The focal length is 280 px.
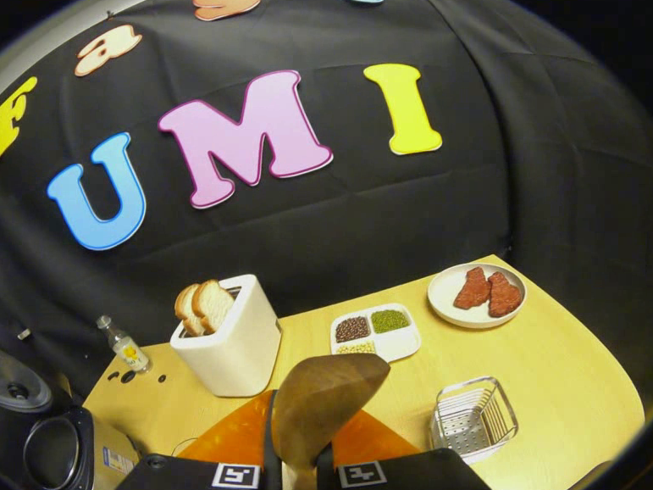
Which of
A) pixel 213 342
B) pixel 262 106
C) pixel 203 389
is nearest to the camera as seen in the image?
pixel 213 342

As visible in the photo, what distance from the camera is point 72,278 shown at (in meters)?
0.593

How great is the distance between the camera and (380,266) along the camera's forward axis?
2.567 feet

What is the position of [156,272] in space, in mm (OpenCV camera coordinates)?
(-497, 81, 674)

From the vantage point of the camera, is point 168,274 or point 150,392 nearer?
point 150,392

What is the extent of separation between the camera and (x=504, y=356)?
0.341m

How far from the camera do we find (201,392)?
0.428 m

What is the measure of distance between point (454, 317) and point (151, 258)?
78.2 cm

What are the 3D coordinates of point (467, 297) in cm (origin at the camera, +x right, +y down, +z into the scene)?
(30.1, 11.6, 50.3)

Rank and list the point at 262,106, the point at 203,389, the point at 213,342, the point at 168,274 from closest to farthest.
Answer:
the point at 213,342, the point at 203,389, the point at 262,106, the point at 168,274

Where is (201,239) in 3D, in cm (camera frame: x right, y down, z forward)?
(-33.5, -2.3, 67.1)

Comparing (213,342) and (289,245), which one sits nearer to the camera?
(213,342)

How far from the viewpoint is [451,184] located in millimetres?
733

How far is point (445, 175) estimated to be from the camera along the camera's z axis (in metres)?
0.721

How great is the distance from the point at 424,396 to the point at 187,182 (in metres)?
0.731

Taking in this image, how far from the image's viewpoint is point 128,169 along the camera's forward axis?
56.1 centimetres

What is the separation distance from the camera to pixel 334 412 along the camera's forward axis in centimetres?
6.7

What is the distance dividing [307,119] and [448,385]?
0.703 m

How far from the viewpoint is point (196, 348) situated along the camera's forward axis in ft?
1.169

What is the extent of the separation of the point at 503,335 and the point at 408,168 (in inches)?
20.77

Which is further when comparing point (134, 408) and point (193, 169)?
point (193, 169)

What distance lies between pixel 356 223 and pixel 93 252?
2.639 feet

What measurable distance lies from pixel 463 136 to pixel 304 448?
0.884 m
